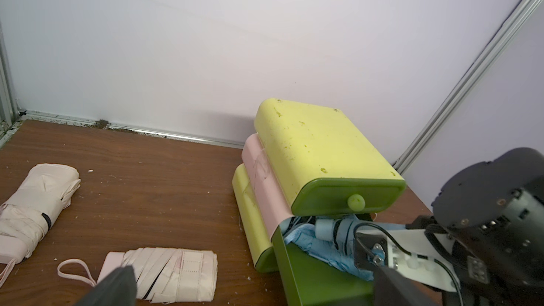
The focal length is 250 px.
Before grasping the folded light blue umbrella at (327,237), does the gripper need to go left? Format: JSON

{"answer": false}

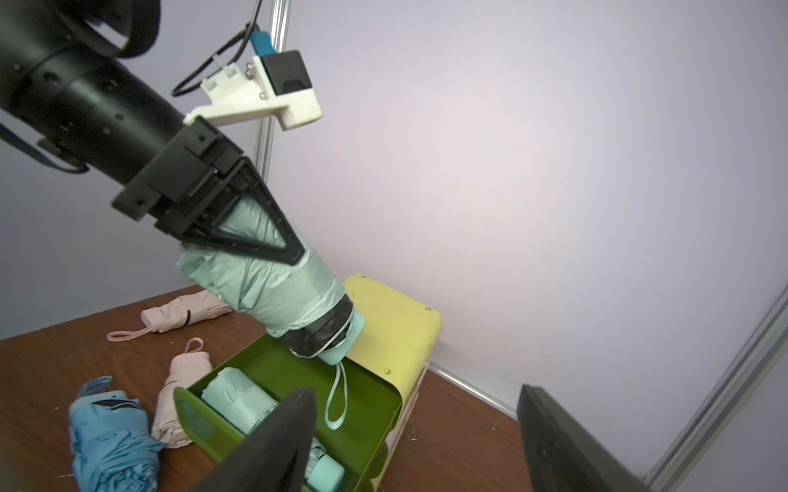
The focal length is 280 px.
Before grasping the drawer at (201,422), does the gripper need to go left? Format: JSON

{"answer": true}

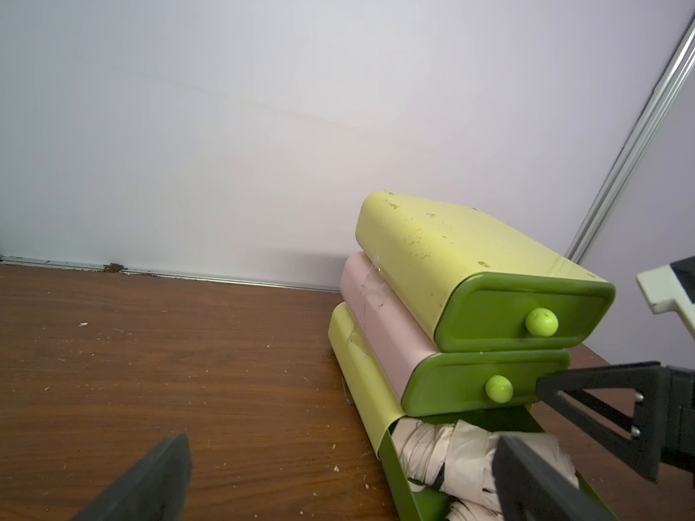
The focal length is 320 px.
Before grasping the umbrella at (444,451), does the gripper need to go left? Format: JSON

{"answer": false}

